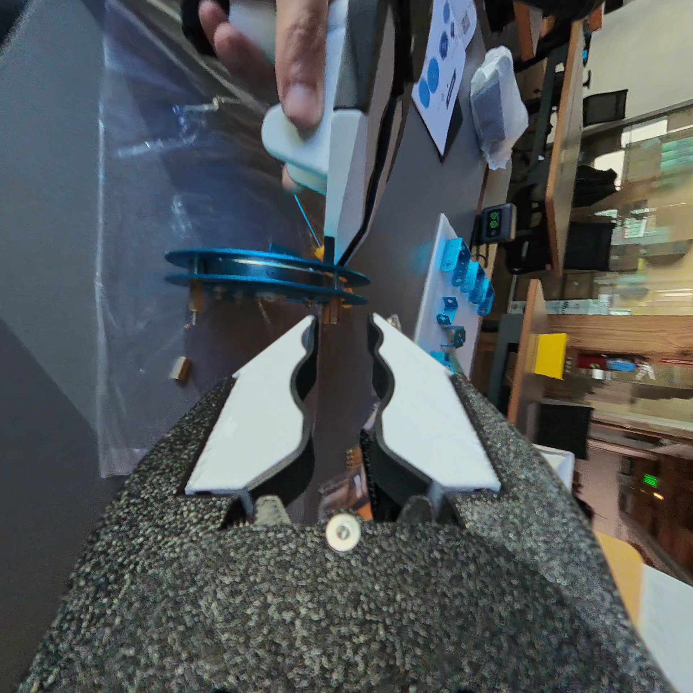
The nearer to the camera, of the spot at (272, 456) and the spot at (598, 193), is the spot at (272, 456).
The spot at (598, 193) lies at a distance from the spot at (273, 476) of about 4.587 m.
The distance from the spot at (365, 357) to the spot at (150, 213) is 0.253 m.
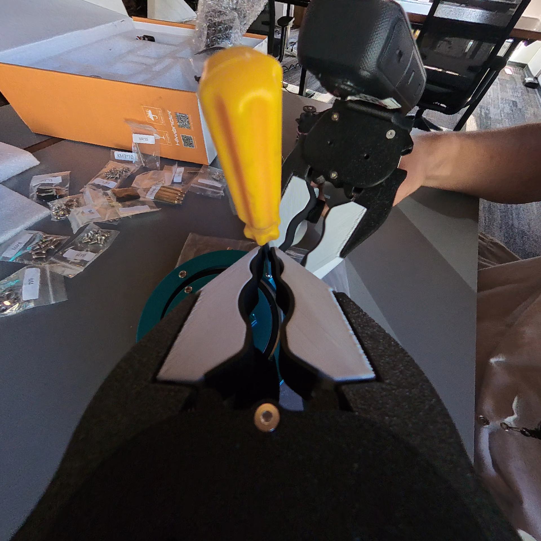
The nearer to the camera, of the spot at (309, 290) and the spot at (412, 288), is the spot at (309, 290).
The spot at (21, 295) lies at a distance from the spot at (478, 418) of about 0.449 m.
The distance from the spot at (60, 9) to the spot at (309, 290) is 0.701 m.
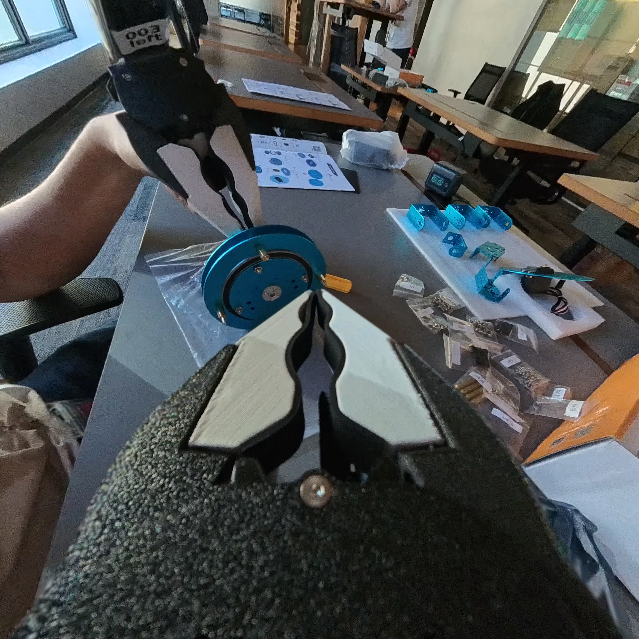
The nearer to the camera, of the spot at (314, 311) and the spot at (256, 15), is the spot at (314, 311).
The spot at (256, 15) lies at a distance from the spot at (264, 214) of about 6.812 m.
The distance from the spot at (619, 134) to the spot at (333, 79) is 3.489 m.
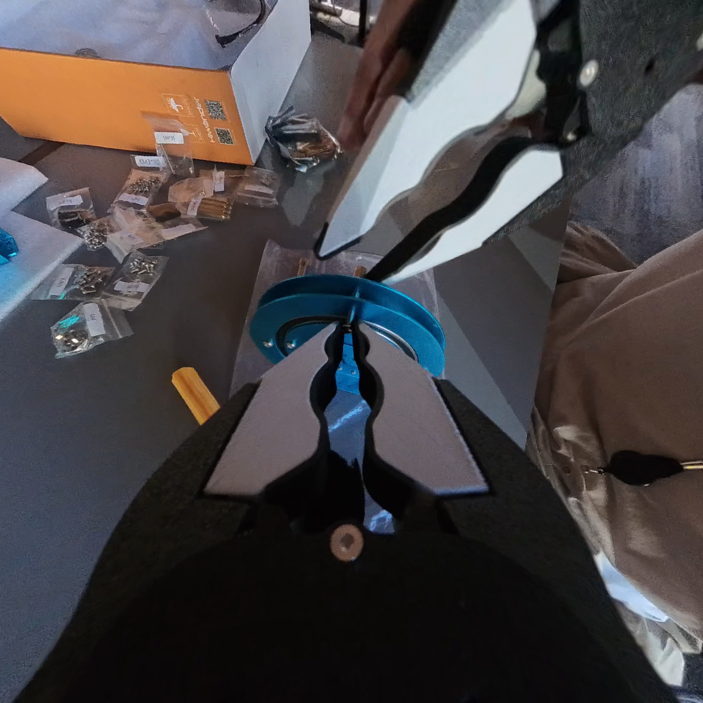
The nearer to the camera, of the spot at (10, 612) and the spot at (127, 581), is the spot at (127, 581).
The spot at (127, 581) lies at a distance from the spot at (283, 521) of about 0.026 m.
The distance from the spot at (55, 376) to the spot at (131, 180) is 0.230 m.
